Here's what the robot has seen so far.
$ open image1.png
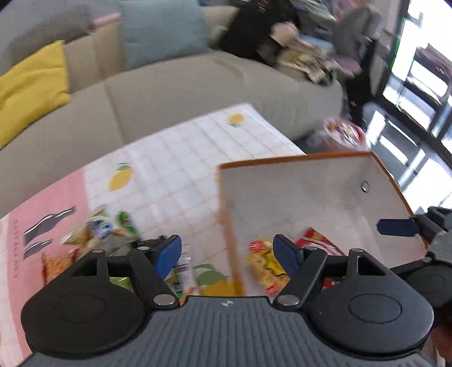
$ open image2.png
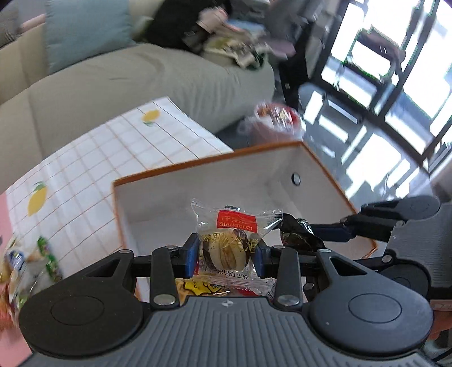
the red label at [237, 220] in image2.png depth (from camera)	13.4cm
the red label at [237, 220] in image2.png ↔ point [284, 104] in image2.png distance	129.6cm
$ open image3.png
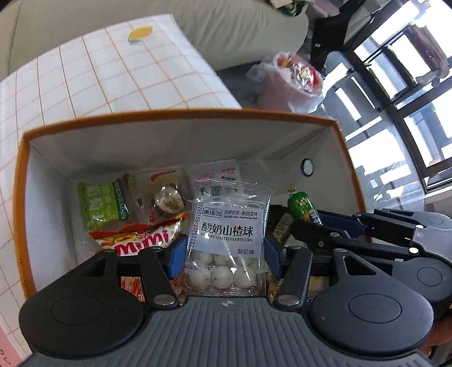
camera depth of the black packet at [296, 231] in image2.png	17.0cm
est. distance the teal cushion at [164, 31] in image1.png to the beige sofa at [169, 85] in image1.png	41.4cm
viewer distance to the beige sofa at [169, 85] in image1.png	66.2cm
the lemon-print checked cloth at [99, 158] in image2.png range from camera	36.7cm
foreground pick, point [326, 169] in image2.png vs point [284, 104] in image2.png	point [326, 169] in image2.png
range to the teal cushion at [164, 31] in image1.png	76.9cm
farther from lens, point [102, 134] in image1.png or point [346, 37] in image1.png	point [346, 37] in image1.png
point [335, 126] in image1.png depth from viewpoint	84.7cm
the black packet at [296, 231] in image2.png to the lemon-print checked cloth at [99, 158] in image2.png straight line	38.6cm
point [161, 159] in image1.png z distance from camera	44.6cm
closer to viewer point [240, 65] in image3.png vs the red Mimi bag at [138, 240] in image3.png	the red Mimi bag at [138, 240] in image3.png
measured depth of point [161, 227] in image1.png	34.4cm
